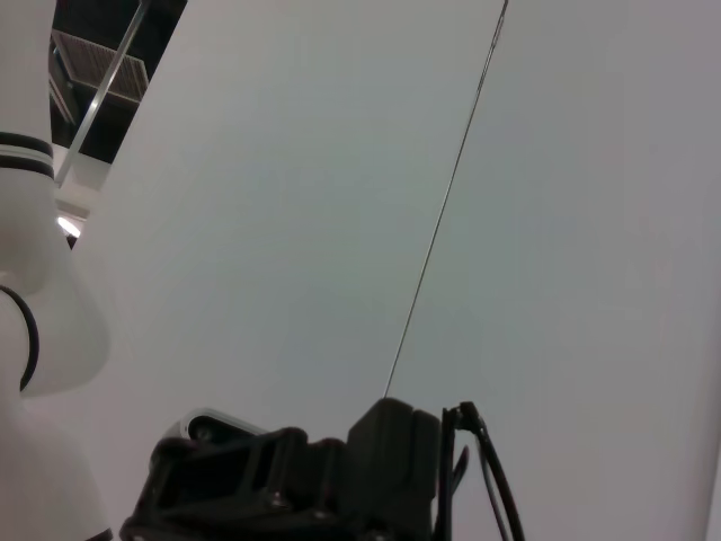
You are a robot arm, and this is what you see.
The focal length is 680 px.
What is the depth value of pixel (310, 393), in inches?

29.5 in

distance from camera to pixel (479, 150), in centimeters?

83.7 cm

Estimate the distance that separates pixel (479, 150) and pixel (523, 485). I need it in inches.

15.4 in

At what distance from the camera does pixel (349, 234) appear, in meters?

0.802 m

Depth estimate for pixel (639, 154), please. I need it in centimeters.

84.3 cm

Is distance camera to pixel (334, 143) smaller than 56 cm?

nope

